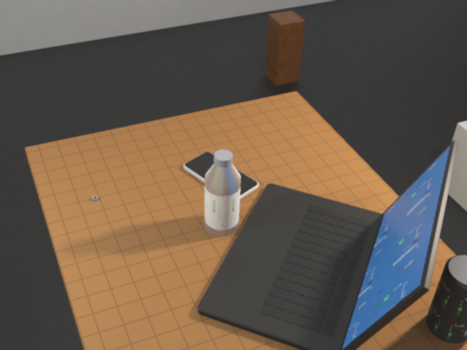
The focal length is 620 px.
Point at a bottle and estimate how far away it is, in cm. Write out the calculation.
Position in the image: (222, 195)
Edge pixels: (204, 192), (239, 192)
Size in the image = 239 - 204 = 35 px
True size ≈ 5.7 cm
Distance from the camera = focal length × true size / size in the image = 620 × 5.7 / 35 = 101.0 cm
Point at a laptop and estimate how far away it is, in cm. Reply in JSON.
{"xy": [330, 263], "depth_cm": 99.7}
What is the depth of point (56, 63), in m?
3.42
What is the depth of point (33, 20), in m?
3.44
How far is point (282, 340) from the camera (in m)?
0.88
